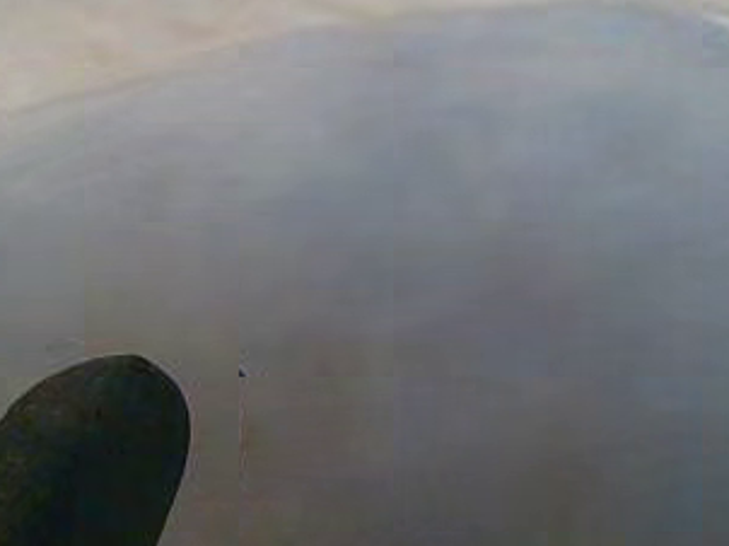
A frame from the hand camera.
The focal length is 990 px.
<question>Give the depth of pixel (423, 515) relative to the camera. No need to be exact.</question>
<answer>about 0.20 m</answer>
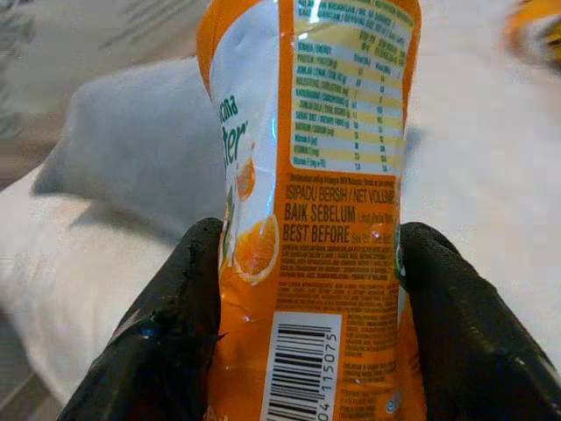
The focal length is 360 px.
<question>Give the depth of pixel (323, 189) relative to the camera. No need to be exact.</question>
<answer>about 0.07 m</answer>
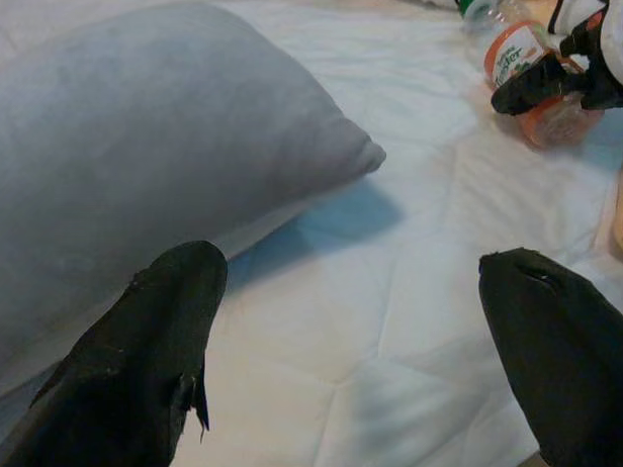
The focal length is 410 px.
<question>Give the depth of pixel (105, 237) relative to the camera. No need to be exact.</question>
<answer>about 0.24 m</answer>
